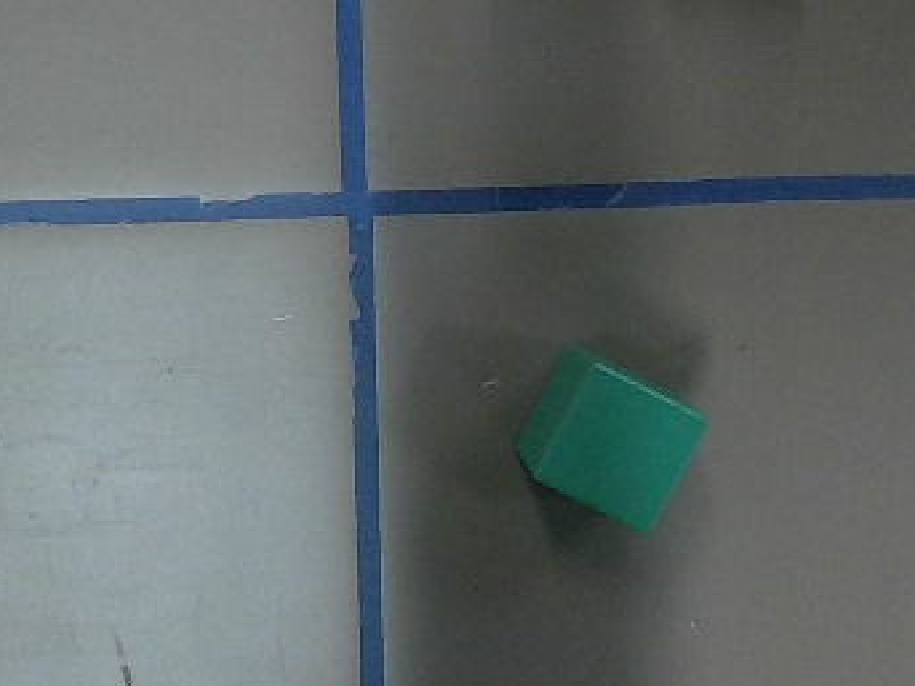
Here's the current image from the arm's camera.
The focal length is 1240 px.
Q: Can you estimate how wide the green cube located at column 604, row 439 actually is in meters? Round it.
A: 0.06
